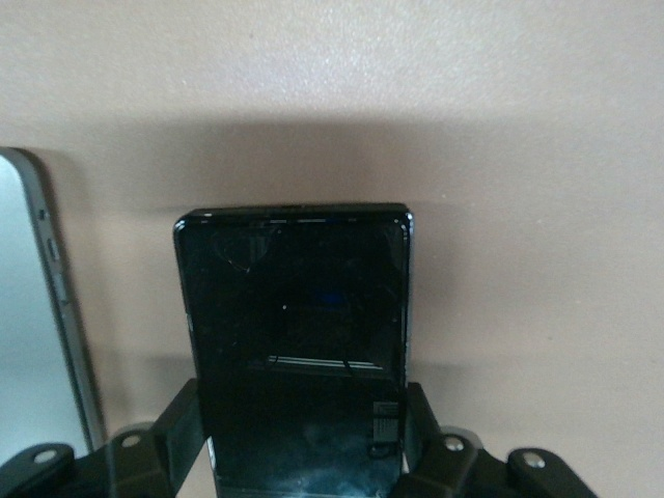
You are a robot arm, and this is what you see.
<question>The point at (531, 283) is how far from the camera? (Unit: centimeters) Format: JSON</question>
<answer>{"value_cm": 13.6}</answer>
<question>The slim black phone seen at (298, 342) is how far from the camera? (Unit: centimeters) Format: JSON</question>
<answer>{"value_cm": 13.1}</answer>
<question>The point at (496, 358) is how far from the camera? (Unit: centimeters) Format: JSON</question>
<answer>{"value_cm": 14.5}</answer>
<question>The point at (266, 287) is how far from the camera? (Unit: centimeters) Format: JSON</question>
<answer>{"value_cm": 12.6}</answer>
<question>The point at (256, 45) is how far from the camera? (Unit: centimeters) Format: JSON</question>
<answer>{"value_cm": 11.6}</answer>
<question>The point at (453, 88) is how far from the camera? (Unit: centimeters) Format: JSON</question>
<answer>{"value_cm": 11.7}</answer>
